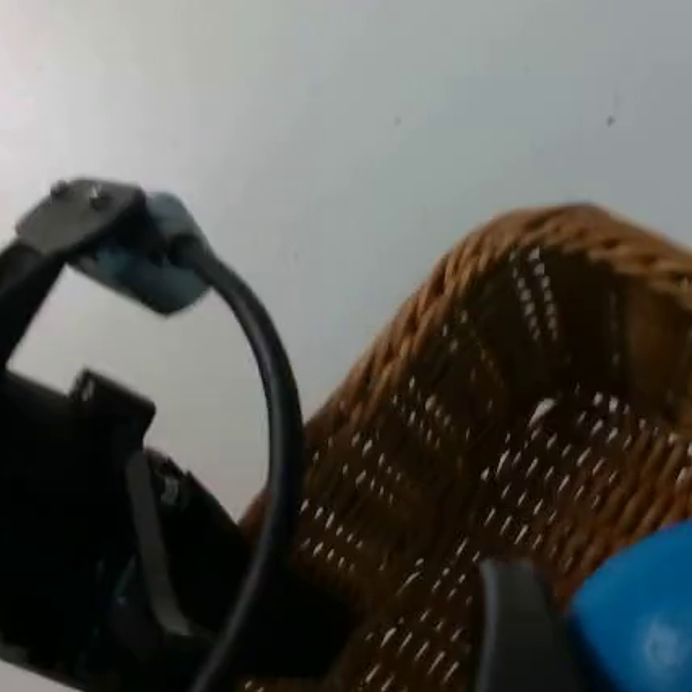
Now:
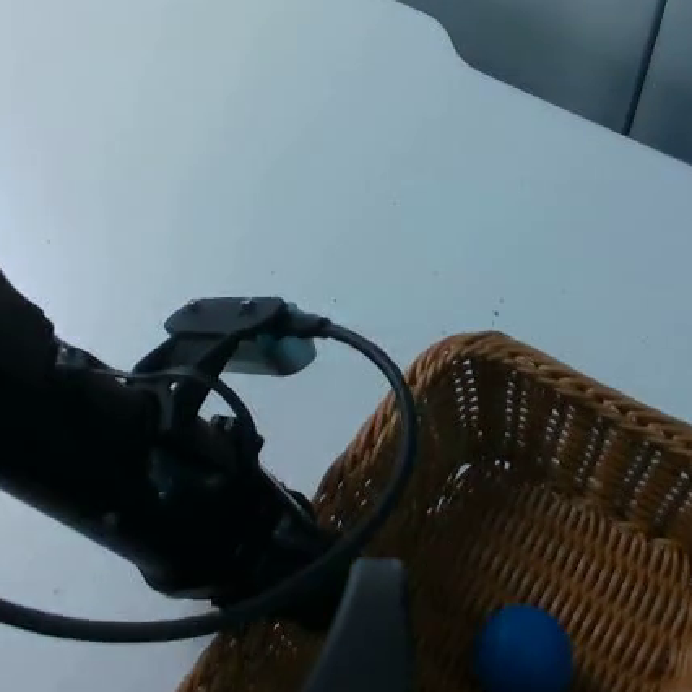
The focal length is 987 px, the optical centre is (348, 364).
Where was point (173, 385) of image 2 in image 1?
moved
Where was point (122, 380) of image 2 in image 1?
moved
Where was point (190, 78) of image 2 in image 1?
out of view
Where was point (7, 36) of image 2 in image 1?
out of view
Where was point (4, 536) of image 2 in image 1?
hidden
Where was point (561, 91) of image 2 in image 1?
out of view
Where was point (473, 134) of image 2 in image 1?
out of view
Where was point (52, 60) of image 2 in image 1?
out of view
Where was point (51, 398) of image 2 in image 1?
moved
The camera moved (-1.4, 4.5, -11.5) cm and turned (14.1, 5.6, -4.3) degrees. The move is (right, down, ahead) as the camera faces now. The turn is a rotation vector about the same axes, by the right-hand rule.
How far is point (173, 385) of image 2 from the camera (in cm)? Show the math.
Same point in image 1: it moved, so can't triangulate
Depth by eye: about 37.6 cm
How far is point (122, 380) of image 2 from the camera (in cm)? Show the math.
Same point in image 1: it moved, so can't triangulate
Depth by eye: about 36.1 cm
